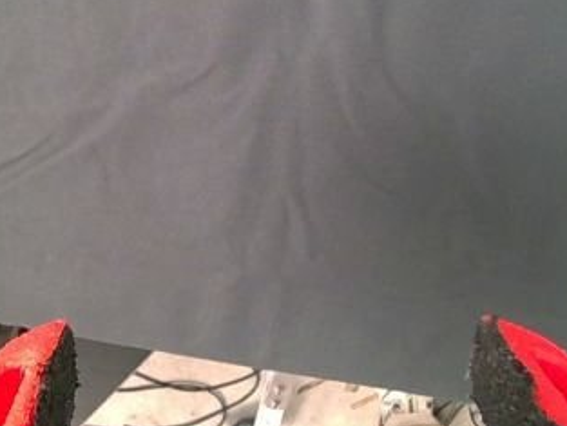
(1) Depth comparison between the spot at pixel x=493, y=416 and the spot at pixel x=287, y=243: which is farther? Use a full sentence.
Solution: In terms of distance to the camera, between the spot at pixel x=493, y=416 and the spot at pixel x=287, y=243 the larger belongs to the spot at pixel x=287, y=243.
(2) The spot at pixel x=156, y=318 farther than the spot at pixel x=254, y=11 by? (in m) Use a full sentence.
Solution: Relative to the spot at pixel x=254, y=11, the spot at pixel x=156, y=318 is further back by 0.054 m.
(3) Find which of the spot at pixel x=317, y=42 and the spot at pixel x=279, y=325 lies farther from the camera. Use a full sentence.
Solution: Of the spot at pixel x=317, y=42 and the spot at pixel x=279, y=325, the more remote from the camera is the spot at pixel x=279, y=325.
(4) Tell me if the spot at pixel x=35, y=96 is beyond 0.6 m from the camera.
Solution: no
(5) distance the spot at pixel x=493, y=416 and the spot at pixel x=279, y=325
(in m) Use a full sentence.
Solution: The distance of the spot at pixel x=493, y=416 from the spot at pixel x=279, y=325 is about 0.240 m.
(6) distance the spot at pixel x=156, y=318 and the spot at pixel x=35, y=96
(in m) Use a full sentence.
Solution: The distance separating the spot at pixel x=156, y=318 and the spot at pixel x=35, y=96 is roughly 0.116 m.
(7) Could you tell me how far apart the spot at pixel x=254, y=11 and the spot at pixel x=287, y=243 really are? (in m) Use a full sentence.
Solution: Going straight from the spot at pixel x=254, y=11 to the spot at pixel x=287, y=243 covers 0.103 m.
